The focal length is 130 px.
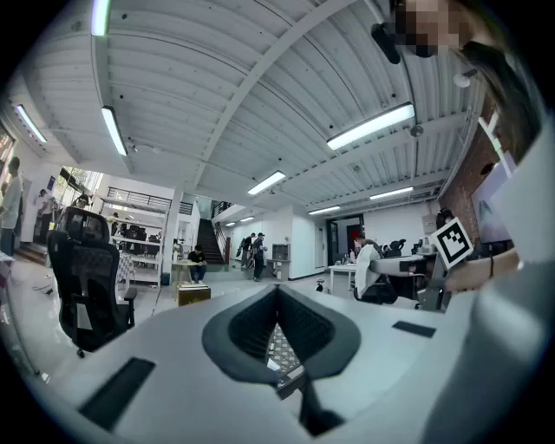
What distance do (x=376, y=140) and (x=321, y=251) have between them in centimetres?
457.8

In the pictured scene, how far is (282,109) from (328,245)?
208.85 inches

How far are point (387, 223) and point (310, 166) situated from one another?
4.056m

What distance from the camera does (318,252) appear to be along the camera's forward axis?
5.265m

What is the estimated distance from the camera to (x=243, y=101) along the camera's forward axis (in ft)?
4.342

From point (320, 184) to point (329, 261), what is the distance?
3595 mm

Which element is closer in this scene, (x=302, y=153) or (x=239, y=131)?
(x=239, y=131)

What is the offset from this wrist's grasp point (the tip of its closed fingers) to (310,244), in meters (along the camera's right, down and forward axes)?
(1.314, 0.872, 4.874)

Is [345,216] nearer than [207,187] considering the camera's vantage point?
No

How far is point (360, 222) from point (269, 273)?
166.66 inches

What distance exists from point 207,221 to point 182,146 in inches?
132.23

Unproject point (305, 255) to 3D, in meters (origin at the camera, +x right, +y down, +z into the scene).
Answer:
(1.100, 1.275, 4.740)

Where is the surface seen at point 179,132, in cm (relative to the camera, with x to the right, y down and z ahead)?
(-163.3, -150.3, 163.8)

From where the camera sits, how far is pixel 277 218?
5032 mm

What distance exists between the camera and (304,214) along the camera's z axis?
5.053 metres

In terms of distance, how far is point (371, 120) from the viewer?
1.097 m

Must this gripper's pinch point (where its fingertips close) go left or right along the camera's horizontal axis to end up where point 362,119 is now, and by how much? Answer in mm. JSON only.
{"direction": "right", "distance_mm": 1259}

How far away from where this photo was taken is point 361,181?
10.383ft

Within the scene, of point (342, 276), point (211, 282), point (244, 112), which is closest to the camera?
point (244, 112)

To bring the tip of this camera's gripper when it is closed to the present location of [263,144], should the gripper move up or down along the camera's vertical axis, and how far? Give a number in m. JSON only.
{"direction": "up", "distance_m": 1.424}

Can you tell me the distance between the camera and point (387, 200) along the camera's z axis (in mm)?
4020

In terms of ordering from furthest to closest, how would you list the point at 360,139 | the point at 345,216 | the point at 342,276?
the point at 345,216
the point at 342,276
the point at 360,139

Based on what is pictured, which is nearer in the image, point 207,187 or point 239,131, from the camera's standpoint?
point 239,131

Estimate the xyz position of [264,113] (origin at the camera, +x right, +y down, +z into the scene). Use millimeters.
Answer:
(-170, -1513, 1511)

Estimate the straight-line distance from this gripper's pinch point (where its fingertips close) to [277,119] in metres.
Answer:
2.153

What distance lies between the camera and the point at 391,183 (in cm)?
302.4

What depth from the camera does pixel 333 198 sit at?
4.314 metres
